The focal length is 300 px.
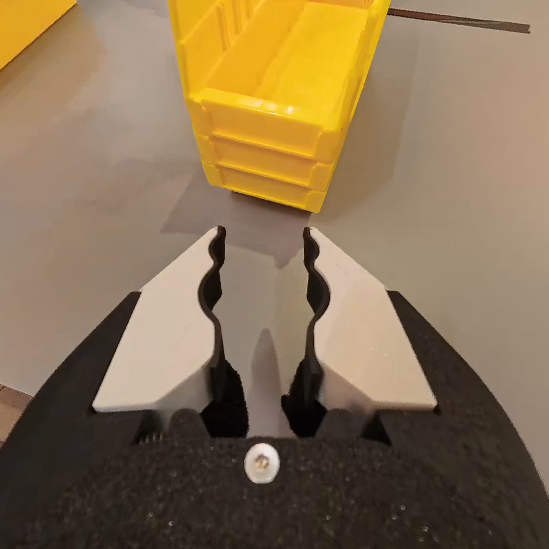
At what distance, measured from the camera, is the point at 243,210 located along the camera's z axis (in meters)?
0.266

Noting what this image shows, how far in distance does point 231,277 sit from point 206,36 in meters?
0.163

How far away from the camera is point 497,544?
0.144 feet

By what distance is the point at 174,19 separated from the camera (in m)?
0.148

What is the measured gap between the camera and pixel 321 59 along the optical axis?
28.8 cm

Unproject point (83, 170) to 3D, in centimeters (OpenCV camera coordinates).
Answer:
(-19.1, -10.5, 28.4)

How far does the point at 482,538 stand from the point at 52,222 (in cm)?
32.4

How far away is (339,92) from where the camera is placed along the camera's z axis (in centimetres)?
27.0

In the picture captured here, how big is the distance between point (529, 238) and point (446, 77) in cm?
22.8

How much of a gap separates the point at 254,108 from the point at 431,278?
18.4 centimetres

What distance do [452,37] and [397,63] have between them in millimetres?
104

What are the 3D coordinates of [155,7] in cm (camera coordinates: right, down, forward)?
(-18.0, -40.5, 41.9)

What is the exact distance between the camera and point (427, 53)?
372mm

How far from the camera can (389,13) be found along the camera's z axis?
413mm

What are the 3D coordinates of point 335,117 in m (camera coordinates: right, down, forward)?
(0.035, -0.091, 0.166)

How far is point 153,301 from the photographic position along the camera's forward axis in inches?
3.50

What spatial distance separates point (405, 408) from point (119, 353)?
2.64 inches

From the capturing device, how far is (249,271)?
241mm
